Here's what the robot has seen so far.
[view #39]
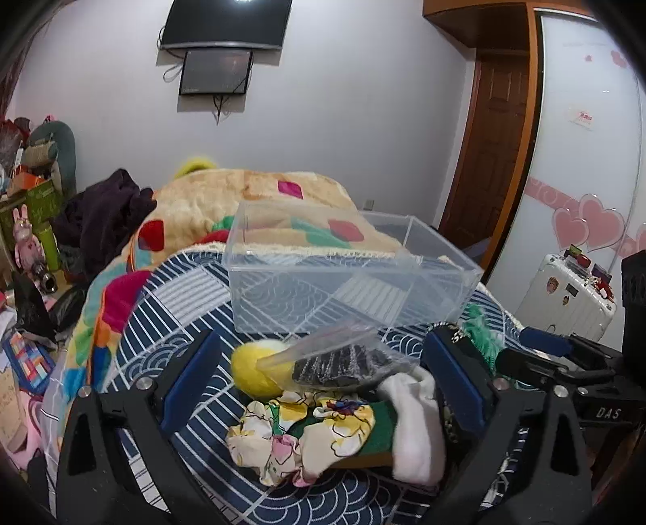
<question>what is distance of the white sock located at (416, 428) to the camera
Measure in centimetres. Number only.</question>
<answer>9</answer>
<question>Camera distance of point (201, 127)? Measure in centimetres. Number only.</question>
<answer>117</answer>
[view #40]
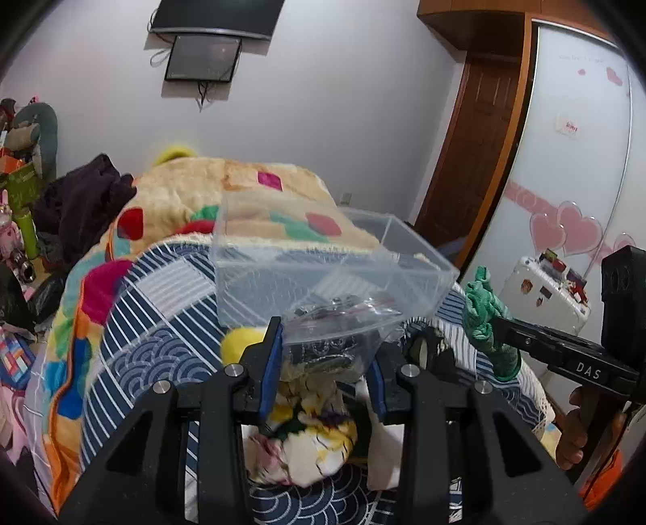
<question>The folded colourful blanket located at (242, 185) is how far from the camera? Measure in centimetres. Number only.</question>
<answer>67</answer>
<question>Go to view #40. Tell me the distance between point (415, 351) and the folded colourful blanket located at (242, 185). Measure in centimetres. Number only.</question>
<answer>66</answer>
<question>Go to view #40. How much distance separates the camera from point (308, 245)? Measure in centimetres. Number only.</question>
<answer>39</answer>
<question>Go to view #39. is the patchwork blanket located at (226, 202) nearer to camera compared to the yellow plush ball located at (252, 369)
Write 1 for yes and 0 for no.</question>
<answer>0</answer>
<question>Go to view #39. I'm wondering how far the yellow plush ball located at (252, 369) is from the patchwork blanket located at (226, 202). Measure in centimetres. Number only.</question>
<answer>61</answer>
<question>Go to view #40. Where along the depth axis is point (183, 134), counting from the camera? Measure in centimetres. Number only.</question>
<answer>113</answer>
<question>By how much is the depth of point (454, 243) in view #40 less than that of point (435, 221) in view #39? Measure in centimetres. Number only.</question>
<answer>61</answer>
